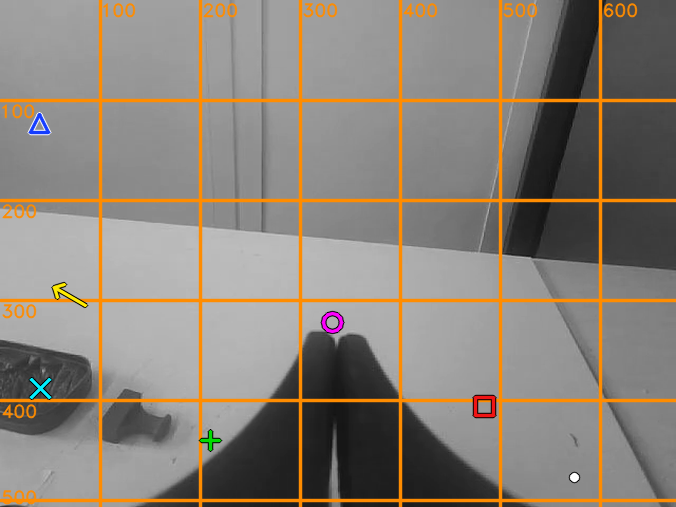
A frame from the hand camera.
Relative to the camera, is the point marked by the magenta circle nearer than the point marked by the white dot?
no
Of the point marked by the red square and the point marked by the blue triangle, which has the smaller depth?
the point marked by the red square
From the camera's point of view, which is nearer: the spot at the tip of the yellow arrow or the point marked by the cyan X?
the point marked by the cyan X
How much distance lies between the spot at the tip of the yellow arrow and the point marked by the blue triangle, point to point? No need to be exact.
56 centimetres
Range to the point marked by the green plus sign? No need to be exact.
48 centimetres
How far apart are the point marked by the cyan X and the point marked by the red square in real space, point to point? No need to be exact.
43 centimetres
